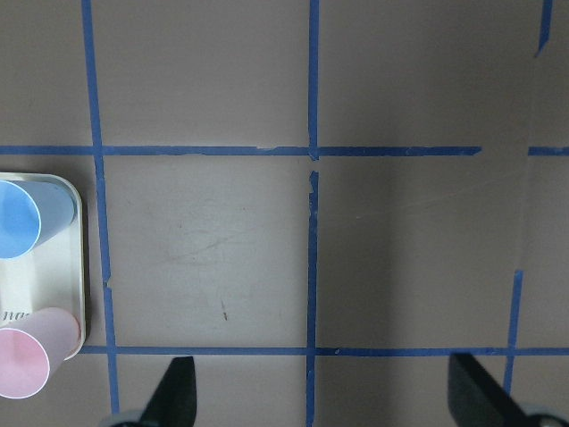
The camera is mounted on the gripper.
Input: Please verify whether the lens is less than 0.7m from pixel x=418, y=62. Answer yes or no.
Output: yes
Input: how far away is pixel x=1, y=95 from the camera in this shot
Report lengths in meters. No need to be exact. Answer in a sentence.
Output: It's roughly 0.45m from the lens.
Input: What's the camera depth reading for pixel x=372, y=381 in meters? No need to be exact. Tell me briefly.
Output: Close to 0.51m.
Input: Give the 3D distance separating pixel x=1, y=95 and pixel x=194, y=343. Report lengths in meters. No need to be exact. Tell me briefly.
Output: Around 0.35m.
